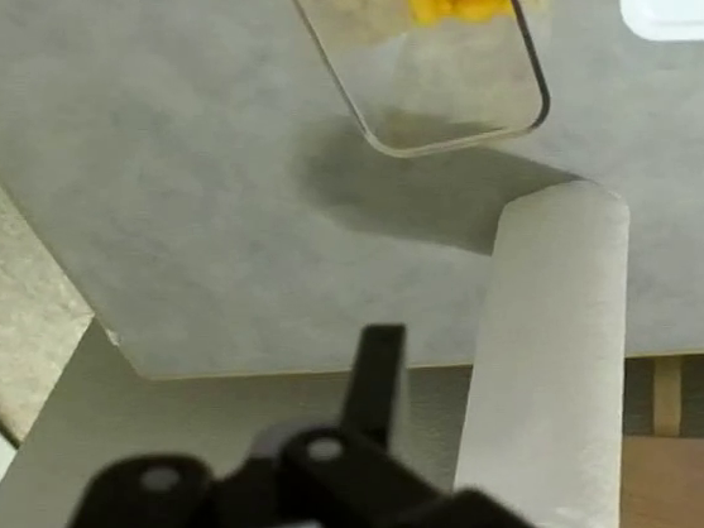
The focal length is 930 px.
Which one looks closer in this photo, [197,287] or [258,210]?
[258,210]

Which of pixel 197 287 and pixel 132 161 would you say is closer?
pixel 132 161

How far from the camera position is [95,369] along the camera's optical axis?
1.158 m

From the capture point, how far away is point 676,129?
615mm

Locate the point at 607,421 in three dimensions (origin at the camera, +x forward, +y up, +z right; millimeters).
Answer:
(532, -93, 150)

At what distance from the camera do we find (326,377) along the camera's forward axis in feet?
3.235

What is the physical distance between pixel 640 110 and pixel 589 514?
0.278 metres

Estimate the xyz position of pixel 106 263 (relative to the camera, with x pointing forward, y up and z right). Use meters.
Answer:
(0.849, 0.001, -0.209)

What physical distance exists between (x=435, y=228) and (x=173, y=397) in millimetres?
462

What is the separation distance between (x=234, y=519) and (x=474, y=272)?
2.138 feet

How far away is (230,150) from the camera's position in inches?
28.39

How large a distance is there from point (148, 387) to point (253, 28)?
0.575 metres

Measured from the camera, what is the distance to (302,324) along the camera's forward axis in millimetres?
853

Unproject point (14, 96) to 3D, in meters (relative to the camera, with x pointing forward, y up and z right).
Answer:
(0.731, 0.124, -0.245)

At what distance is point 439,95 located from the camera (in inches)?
25.26

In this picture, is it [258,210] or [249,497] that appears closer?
[249,497]

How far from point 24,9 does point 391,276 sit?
331mm

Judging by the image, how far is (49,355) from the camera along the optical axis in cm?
224.1

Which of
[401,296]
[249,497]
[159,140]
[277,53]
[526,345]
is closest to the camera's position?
[249,497]

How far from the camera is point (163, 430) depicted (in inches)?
41.20

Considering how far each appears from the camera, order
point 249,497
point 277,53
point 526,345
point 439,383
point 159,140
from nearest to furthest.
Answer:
1. point 249,497
2. point 526,345
3. point 277,53
4. point 159,140
5. point 439,383

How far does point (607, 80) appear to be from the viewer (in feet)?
1.970

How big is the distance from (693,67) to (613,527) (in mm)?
296
